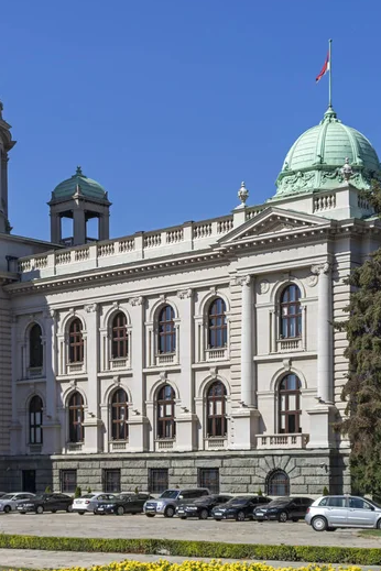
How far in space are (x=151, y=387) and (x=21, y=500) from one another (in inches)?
416

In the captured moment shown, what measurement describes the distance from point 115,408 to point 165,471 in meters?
6.33

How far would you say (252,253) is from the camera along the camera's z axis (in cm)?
6354

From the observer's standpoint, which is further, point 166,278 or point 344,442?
point 166,278

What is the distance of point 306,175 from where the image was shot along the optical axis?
2666 inches

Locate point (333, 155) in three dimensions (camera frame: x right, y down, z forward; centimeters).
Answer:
(824, -751, 6752)

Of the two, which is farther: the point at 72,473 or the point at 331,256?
the point at 72,473

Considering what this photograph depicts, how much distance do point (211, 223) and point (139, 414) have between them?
12521 mm

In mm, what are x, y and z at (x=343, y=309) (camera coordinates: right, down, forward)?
(7500, 1191, 57537)

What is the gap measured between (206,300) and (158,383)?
619 centimetres

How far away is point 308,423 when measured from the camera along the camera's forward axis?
60.1 m

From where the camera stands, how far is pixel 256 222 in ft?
206

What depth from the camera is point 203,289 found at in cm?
6801

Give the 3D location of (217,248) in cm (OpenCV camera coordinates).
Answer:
(150, -208, 6510)

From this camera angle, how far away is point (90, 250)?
75177 mm

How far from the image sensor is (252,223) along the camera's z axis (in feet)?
206

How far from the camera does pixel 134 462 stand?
6996 centimetres

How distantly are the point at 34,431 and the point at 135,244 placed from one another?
15.3 metres

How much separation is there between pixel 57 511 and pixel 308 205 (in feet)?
72.9

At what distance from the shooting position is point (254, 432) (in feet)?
206
